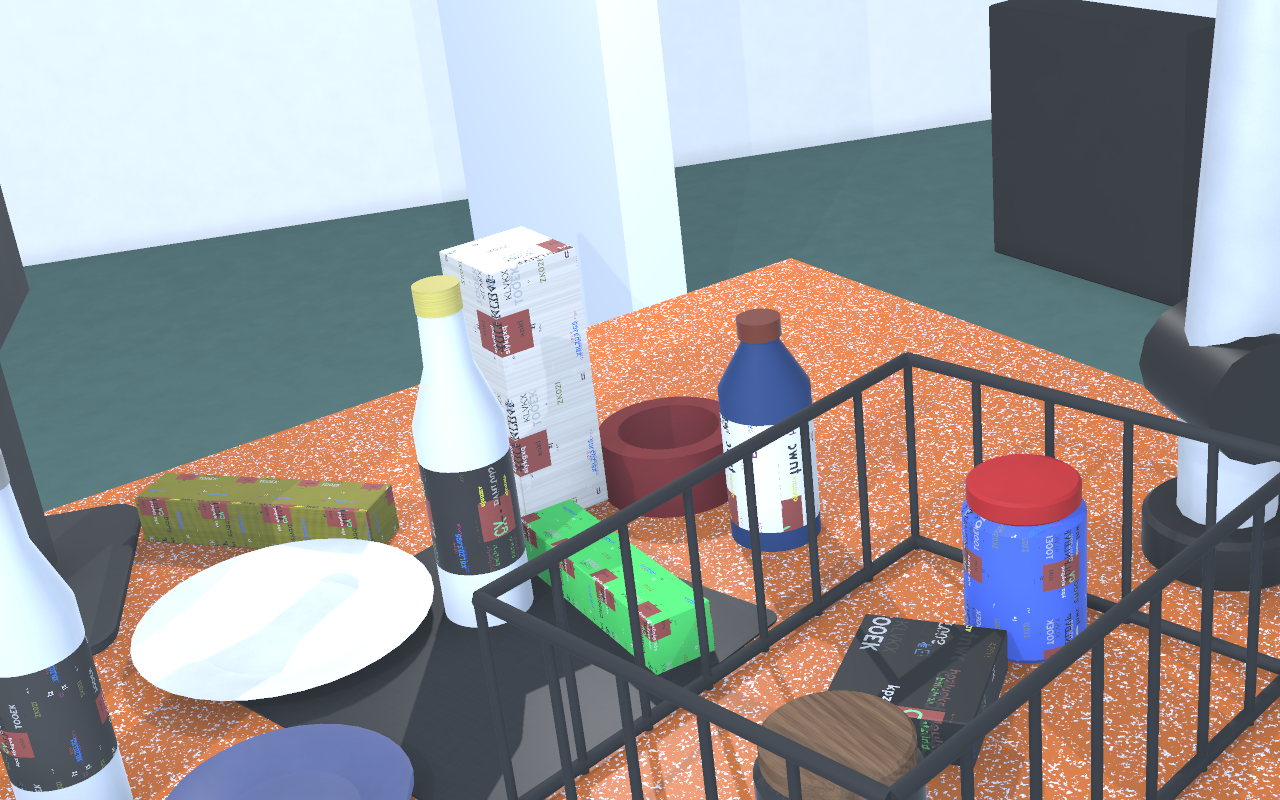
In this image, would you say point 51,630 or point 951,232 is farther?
point 951,232

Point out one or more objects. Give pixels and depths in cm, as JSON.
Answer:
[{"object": "box", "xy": [606, 591], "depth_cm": 105.2}, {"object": "bottle", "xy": [754, 407], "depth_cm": 110.5}]

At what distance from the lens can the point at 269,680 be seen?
1.047m

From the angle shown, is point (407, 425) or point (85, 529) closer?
point (85, 529)

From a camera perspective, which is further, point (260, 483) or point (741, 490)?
point (260, 483)

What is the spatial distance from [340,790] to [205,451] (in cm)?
216.8

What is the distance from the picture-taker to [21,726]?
899 mm

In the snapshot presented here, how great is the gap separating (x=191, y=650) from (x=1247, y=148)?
72.8 centimetres

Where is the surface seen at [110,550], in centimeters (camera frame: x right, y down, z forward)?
(-39.4, 11.2, 123.8)

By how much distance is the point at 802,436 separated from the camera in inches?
39.90

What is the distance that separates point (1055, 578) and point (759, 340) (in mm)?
256

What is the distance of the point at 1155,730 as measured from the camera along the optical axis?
83.0 cm

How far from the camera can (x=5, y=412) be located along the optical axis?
1.159m

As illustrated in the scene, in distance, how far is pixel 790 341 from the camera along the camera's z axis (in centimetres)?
148.6

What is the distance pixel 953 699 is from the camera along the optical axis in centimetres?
91.8

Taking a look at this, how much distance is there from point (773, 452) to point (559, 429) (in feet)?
0.556

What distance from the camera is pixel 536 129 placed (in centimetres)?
288.3

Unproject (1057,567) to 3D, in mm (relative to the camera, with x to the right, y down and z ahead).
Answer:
(241, 97, 960)
